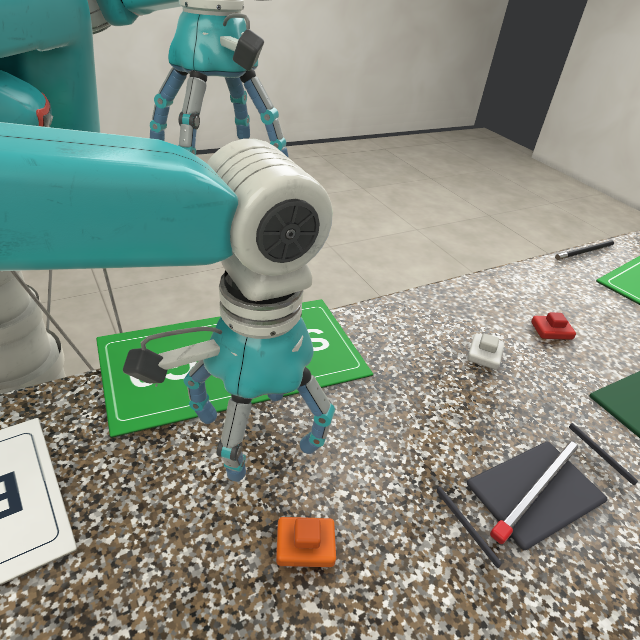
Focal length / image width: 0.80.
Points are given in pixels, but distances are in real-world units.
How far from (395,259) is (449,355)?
1713 millimetres

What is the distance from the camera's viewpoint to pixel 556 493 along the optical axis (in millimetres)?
511

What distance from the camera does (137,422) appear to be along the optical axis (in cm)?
53.3

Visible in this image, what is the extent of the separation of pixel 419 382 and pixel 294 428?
17.0 centimetres

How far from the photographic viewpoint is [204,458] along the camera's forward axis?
0.512m

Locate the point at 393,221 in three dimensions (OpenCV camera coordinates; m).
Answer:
(0.374, -0.502, 2.644)

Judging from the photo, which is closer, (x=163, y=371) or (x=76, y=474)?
(x=163, y=371)

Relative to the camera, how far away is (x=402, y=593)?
0.428m

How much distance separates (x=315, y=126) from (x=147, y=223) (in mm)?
3389

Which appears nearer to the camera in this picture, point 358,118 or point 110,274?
point 110,274

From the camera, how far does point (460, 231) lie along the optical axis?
8.631ft

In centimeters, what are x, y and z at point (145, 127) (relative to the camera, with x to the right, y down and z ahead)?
(-97.7, -107.8, 290.6)

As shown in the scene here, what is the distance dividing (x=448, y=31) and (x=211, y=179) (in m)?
3.835

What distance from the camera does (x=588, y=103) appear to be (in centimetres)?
319.2

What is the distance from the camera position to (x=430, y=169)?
326.2 centimetres

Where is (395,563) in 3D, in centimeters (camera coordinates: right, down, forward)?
(6.5, 21.0, 44.7)

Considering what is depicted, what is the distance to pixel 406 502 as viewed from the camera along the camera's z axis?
19.52 inches

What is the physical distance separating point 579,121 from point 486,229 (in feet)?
4.103

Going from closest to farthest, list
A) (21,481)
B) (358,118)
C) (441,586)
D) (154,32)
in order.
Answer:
(441,586) → (21,481) → (154,32) → (358,118)

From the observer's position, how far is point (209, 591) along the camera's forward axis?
0.414m

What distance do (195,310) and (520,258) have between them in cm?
154.2

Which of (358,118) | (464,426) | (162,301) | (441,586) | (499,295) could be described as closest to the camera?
(441,586)

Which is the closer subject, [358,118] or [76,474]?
[76,474]
